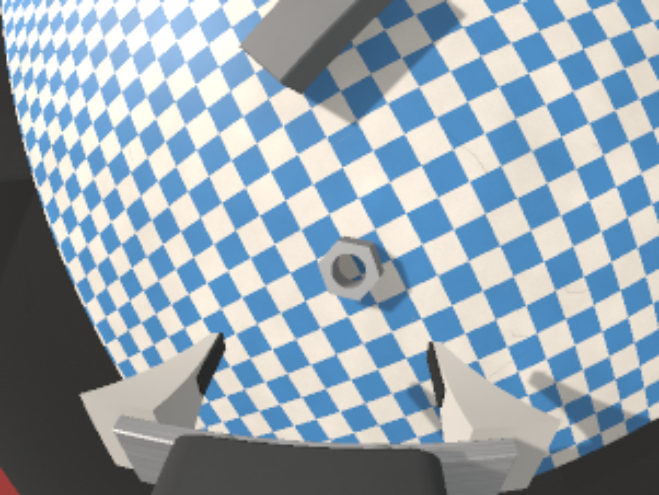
[request] Say how far the surface at column 576, row 353 is from the surface at column 517, row 136.
[A] 188 millimeters [B] 114 millimeters [C] 69 millimeters
[reply] B
[request] How much distance lies between the block seen at column 325, row 9 and the nut seen at column 344, row 283, point to point?
[A] 124 millimeters [B] 272 millimeters
[reply] A
[request] Between the block seen at column 325, row 9 and the nut seen at column 344, row 283, which is at greater depth?
[A] the nut [B] the block
[reply] A
[request] Looking at this photo, is the surface at column 114, row 353 or the surface at column 471, row 64 farther from where the picture was taken?
[A] the surface at column 471, row 64 [B] the surface at column 114, row 353
[reply] B
[request] depth from camera for the surface at column 517, row 136
[A] 37 millimeters [B] 157 millimeters [C] 77 millimeters [D] 322 millimeters
[reply] B
